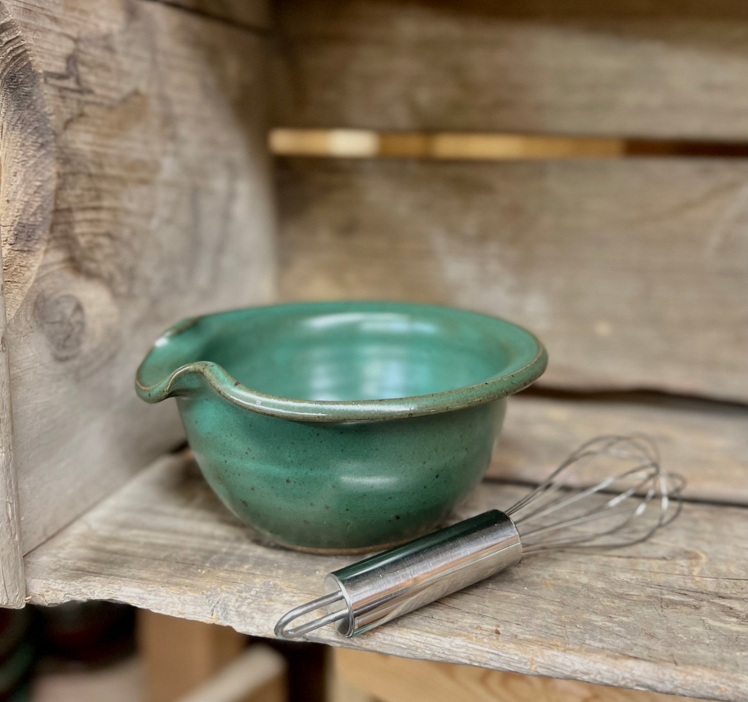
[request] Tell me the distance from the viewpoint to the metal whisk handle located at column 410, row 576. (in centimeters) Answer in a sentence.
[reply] From the viewpoint of this photo, the metal whisk handle located at column 410, row 576 is 39.3 cm away.
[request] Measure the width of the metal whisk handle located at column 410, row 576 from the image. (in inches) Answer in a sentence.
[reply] The metal whisk handle located at column 410, row 576 has a width of 0.9 in.
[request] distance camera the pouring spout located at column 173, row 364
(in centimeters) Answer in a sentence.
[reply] From the lens, the pouring spout located at column 173, row 364 is about 43.9 cm away.
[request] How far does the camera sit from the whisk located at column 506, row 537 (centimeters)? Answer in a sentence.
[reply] The whisk located at column 506, row 537 sits 41.3 cm from the camera.
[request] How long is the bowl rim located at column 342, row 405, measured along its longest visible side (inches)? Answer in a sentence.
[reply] The estimate for the length of the bowl rim located at column 342, row 405 is 5.6 in.
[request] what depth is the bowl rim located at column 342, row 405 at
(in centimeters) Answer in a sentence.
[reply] The bowl rim located at column 342, row 405 is at a depth of 38.6 cm.
